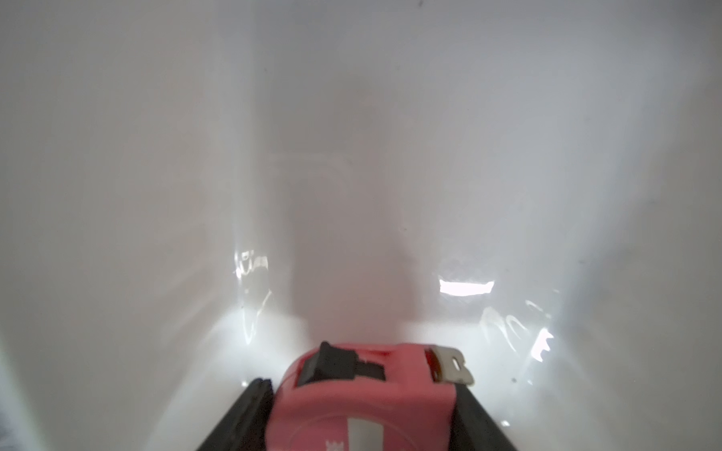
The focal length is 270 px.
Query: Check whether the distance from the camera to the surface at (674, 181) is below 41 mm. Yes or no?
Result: no
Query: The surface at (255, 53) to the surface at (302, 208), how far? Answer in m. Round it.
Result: The distance is about 0.05 m.
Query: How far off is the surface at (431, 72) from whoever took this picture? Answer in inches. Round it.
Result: Looks like 3 in.
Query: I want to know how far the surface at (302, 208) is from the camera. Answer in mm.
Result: Its depth is about 102 mm.
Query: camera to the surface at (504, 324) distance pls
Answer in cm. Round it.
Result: That's 11 cm.
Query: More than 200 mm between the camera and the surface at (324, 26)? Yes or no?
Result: no
